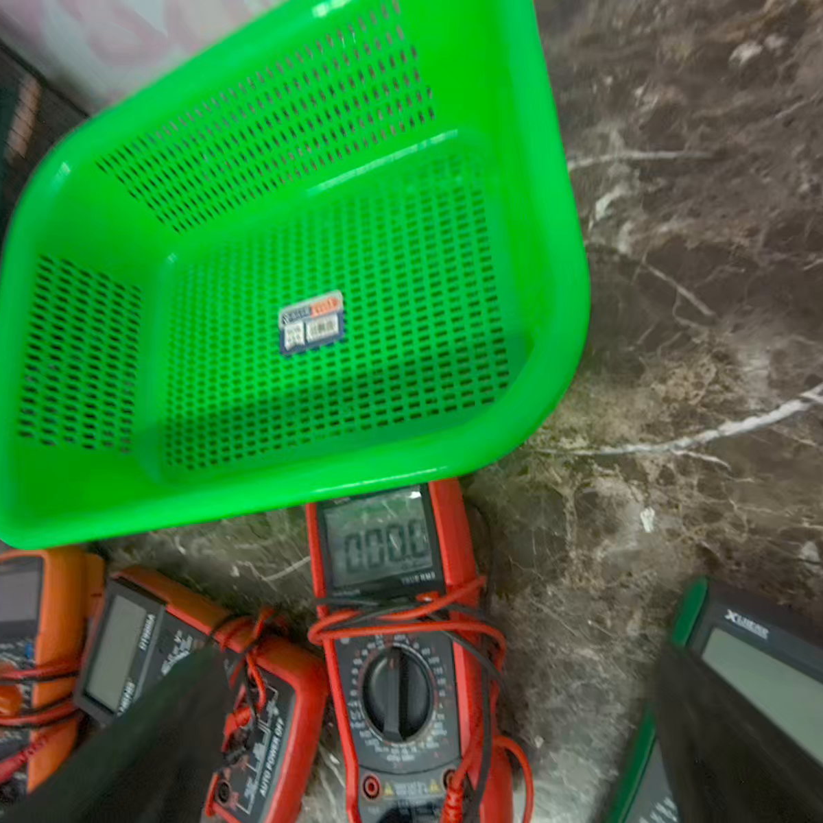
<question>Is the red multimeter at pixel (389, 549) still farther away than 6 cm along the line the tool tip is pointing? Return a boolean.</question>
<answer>True</answer>
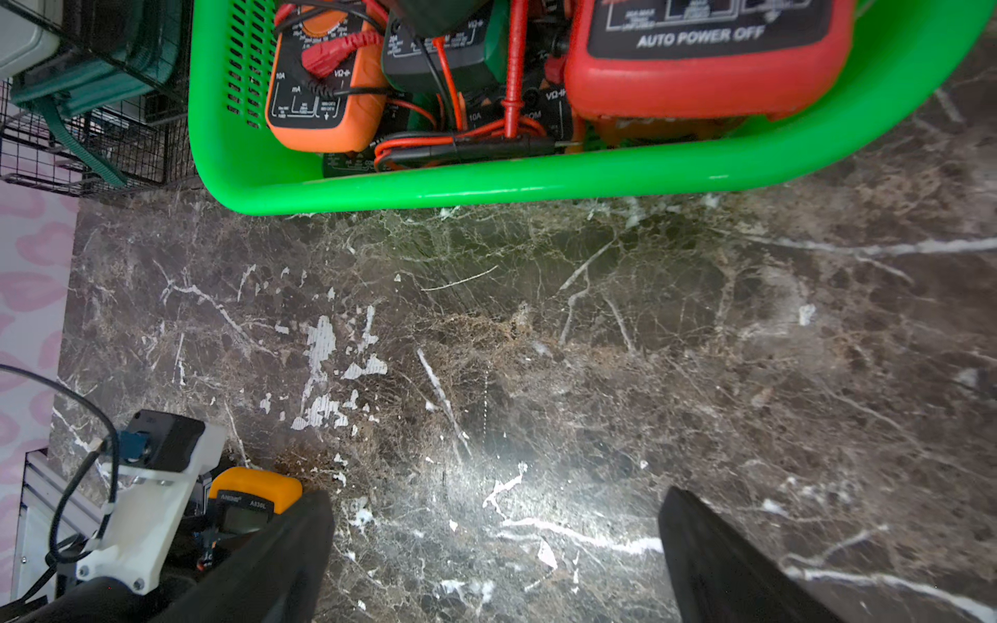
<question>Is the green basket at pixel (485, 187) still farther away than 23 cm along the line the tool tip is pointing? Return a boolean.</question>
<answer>False</answer>
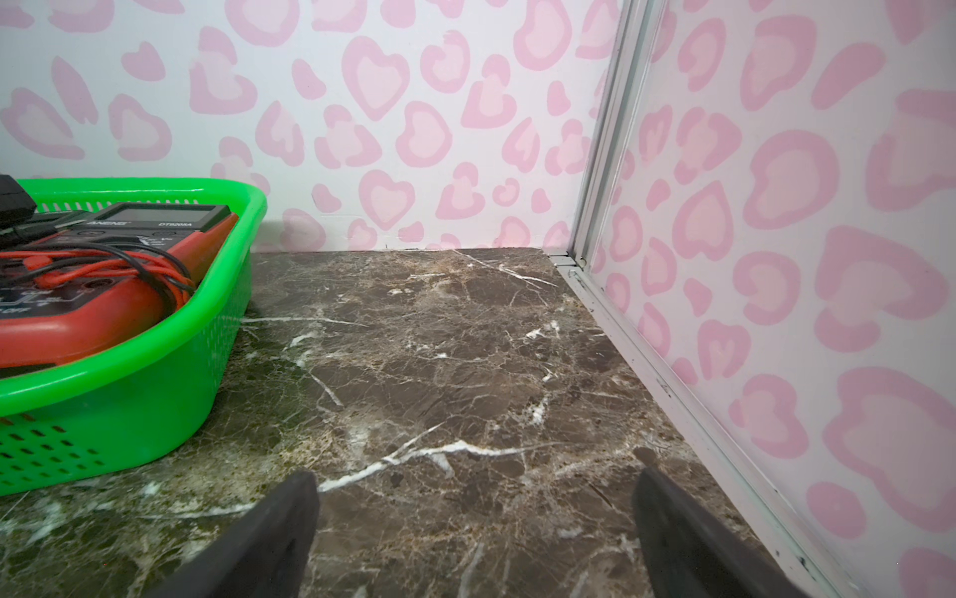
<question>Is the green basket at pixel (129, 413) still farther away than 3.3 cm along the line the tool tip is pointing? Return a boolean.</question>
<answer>True</answer>
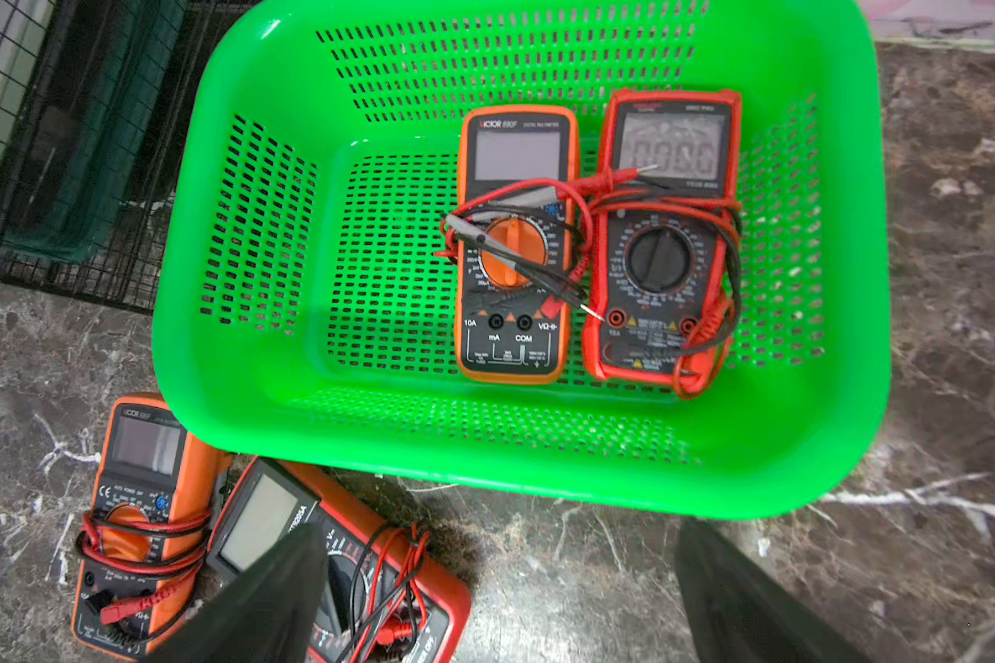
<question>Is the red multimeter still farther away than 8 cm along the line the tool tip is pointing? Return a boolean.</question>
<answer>True</answer>
